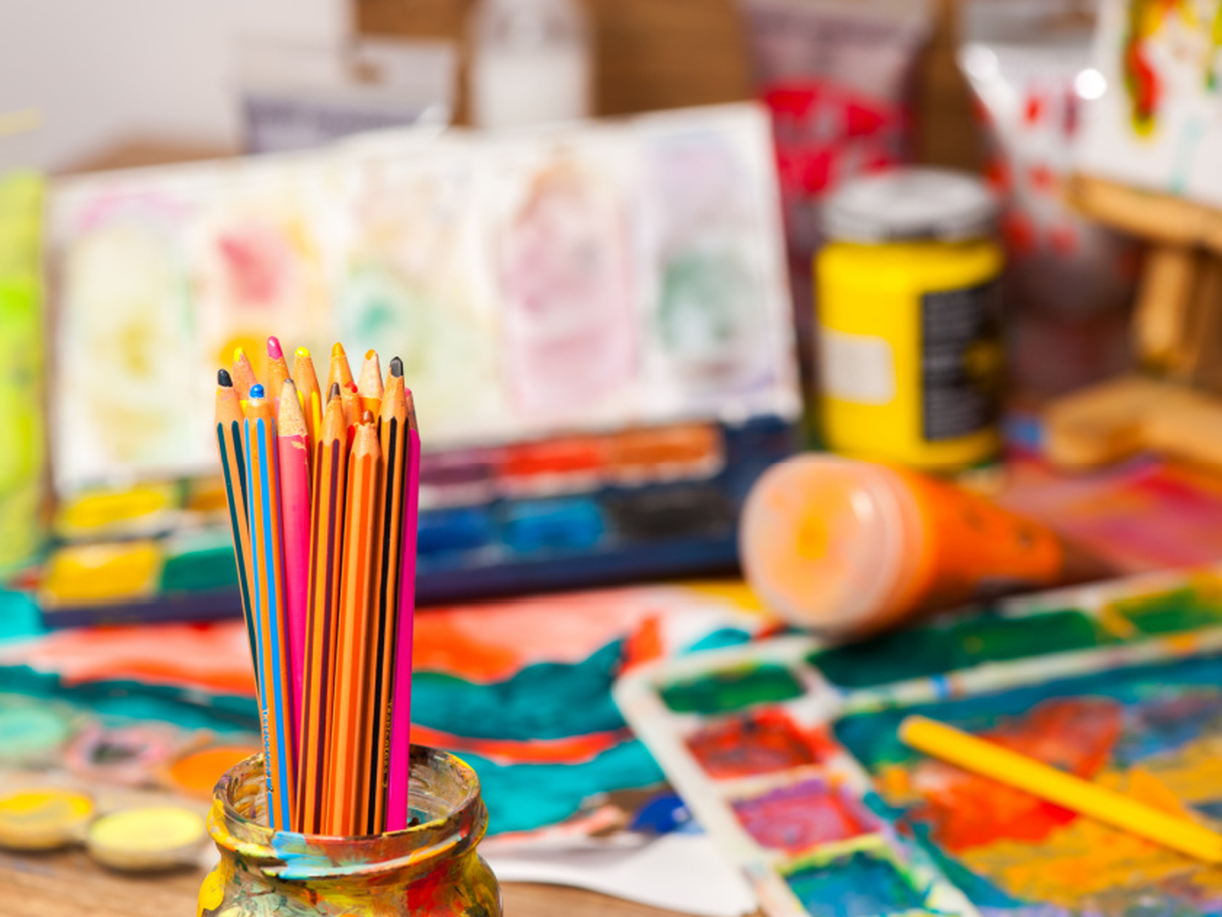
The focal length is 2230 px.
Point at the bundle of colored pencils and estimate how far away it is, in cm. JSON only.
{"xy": [326, 582], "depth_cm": 48.9}
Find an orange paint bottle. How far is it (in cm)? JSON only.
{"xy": [882, 546], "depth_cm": 70.9}
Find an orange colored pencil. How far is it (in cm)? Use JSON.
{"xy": [387, 575], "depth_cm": 49.3}
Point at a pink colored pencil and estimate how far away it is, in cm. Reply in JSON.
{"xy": [403, 639], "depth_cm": 50.0}
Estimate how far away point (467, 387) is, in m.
0.851
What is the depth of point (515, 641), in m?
0.750
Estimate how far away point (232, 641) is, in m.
0.751
